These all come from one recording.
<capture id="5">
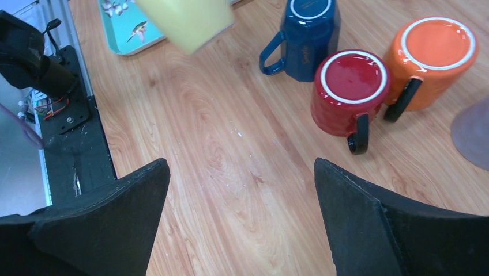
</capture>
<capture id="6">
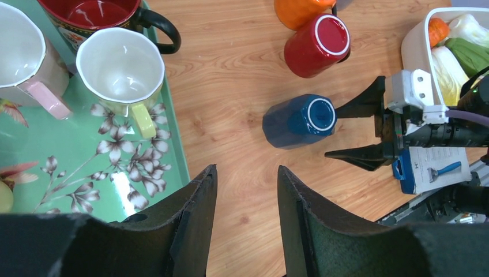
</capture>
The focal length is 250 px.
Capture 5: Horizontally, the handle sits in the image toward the right.
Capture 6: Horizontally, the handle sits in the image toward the left.
